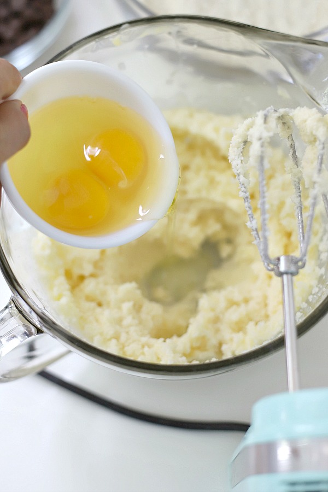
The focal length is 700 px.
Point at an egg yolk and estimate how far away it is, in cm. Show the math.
Position in the image: (76, 200)
Edge pixels: (43, 195), (109, 205)
Size in the image = √((109 - 43)² + (205 - 195)²) = 67 px
Real size ≈ 3.9 cm
Distance = focal length · real size / size in the image = 700 · 3.9 / 67 = 40.7 cm
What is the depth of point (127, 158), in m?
0.42
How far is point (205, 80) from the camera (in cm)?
48.2
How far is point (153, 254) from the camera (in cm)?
47.9
